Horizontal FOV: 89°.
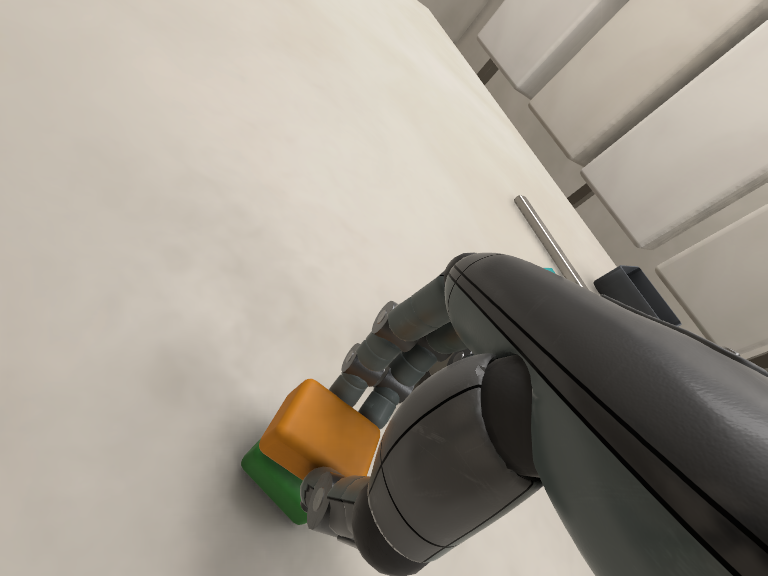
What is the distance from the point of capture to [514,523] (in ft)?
1.033

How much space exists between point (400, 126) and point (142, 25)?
0.361 metres

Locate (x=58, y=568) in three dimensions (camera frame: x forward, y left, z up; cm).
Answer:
(15.7, 13.0, -11.2)

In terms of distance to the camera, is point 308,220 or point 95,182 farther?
point 308,220

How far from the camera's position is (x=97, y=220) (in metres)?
0.245

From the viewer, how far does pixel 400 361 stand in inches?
8.16

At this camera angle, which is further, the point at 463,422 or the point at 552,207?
the point at 552,207

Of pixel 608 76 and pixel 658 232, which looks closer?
pixel 658 232

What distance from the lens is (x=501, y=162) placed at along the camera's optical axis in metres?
0.867

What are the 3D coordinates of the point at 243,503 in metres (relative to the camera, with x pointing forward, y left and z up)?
(0.209, 0.075, -0.114)

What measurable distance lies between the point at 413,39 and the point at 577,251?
669 mm

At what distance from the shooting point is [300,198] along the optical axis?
378mm

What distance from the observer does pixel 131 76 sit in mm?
331

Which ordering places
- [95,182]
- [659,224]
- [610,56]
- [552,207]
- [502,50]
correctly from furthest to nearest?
[502,50]
[610,56]
[659,224]
[552,207]
[95,182]

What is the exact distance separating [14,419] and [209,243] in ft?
0.489

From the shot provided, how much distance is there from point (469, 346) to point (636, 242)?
1.384 m

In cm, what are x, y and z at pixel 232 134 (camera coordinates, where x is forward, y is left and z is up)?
(36.9, 14.2, 14.4)

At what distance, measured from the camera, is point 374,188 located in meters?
0.472

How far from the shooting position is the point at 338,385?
20.1 cm

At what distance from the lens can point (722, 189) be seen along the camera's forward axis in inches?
43.32

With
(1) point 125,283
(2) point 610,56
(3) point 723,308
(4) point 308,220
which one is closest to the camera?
(1) point 125,283

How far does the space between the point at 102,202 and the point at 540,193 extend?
88.1 centimetres

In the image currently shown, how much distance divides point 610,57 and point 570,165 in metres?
1.713
